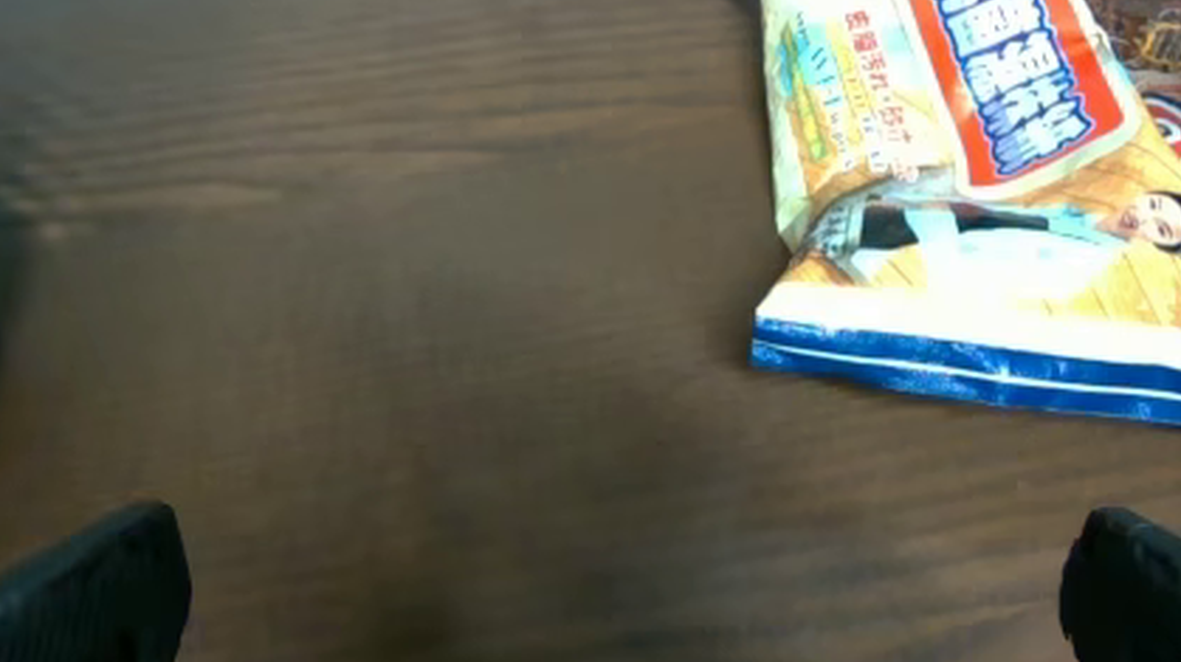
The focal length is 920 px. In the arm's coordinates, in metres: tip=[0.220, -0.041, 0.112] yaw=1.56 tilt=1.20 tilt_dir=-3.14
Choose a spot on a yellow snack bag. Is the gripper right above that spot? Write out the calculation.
Yellow snack bag: at (1021, 274)
Going straight down, the gripper lands: below the picture
Error right in the picture ≈ 0.091 m
Error up in the picture ≈ 0.095 m
Picture right, in the arm's axes = (cos(yaw), sin(yaw)) = (cos(1.56), sin(1.56)) = (0.011, 1.000)
Picture up, in the arm's axes = (-sin(yaw), cos(yaw)) = (-1.000, 0.011)
Move = error right * picture right + error up * picture up = 0.091 * (0.011, 1.000) + 0.095 * (-1.000, 0.011) = (-0.094, 0.092) m
Target = tip + move = (0.220, -0.041) + (-0.094, 0.092) = (0.126, 0.051) m
Distance to move = sqrt((-0.094)^2 + 0.092^2) = 0.132 m
Lined up (within 0.02 m)? 0.132 >= 0.02, so no
